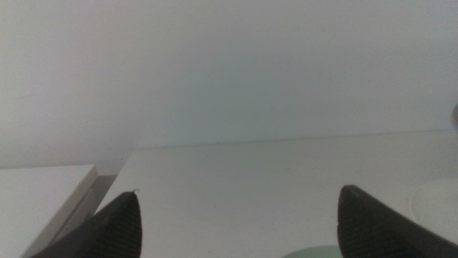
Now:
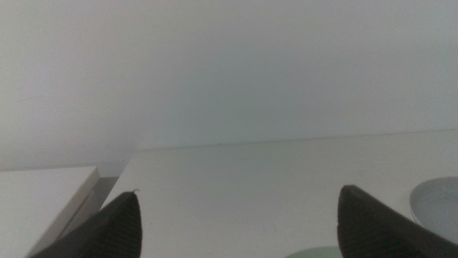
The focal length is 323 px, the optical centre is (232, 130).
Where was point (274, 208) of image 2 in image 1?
[275, 208]
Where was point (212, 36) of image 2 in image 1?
[212, 33]
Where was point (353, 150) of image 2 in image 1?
[355, 149]
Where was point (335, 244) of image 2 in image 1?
[334, 244]
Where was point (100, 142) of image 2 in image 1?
[99, 140]
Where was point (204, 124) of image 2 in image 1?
[204, 122]
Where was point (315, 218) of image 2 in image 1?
[317, 218]
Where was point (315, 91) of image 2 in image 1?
[316, 89]
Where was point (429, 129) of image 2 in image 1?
[431, 129]
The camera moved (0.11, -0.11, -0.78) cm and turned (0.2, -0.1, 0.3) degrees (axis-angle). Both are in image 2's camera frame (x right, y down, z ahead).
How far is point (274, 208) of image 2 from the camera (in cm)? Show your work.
Same point in image 1: (275, 208)
Lens distortion: small
Corrected for the turn = (275, 208) rotated by (-0.2, 0.1, -0.3) degrees = (276, 209)
Parallax in x = 276 - 274 = 2 px, too small to triangulate
Estimated depth ≈ 44.7 cm
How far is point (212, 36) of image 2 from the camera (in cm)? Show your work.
Same point in image 1: (212, 33)
Lens distortion: small
Corrected for the turn = (212, 33) rotated by (-0.2, 0.1, -0.3) degrees = (212, 34)
Parallax in y = 34 - 36 = -2 px, too small to triangulate
Estimated depth ≈ 58.0 cm
